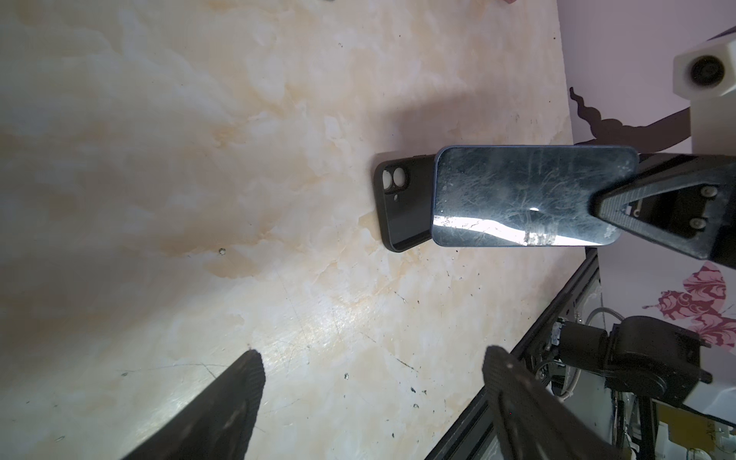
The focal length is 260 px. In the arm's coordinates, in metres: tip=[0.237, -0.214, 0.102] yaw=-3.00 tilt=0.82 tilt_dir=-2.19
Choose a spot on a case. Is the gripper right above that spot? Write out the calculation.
Case: at (401, 207)
Spot straight below the gripper: (285, 314)
Gap right in the picture ≈ 0.099 m
Gap up in the picture ≈ 0.073 m
Picture right, in the arm's axes = (cos(yaw), sin(yaw)) = (cos(-3.00), sin(-3.00)) = (-0.990, -0.141)
Picture up, in the arm's axes = (-sin(yaw), cos(yaw)) = (0.141, -0.990)
Move = gap right · picture right + gap up · picture up = 0.099 · (-0.990, -0.141) + 0.073 · (0.141, -0.990) = (-0.088, -0.086) m
Target = tip + move = (0.237, -0.214) + (-0.088, -0.086) = (0.149, -0.300) m
Distance to move = √((-0.088)² + (-0.086)²) = 0.123 m
Lined up (within 0.02 m)? 0.123 ≥ 0.02, so no
